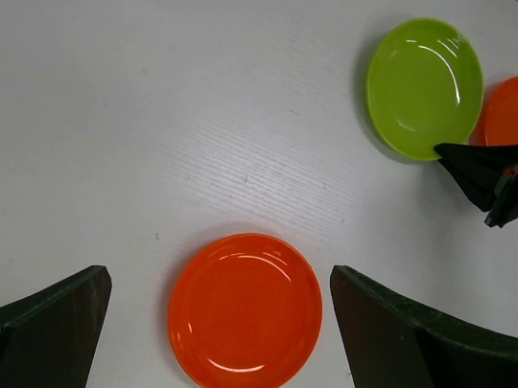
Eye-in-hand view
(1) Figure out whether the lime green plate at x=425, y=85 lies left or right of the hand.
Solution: Should be right.
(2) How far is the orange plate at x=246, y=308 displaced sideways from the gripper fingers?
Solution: About 1.8 centimeters to the right.
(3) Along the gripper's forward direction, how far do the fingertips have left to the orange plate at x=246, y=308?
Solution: The orange plate at x=246, y=308 is 8.3 centimeters ahead.
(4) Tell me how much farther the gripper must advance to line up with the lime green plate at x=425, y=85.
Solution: 31.2 centimeters more.
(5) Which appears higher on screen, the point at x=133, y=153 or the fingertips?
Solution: The point at x=133, y=153 is higher in the picture.
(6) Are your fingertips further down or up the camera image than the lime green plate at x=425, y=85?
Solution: The fingertips are further down in the camera image.
